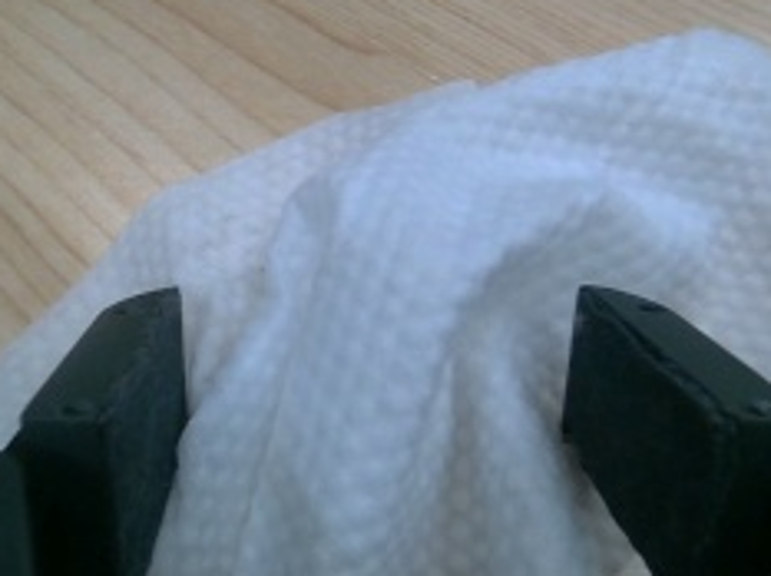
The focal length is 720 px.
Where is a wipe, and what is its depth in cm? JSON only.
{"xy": [375, 547], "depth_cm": 8.1}
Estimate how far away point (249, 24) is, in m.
0.15
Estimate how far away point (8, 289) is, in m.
0.12
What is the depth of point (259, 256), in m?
0.10
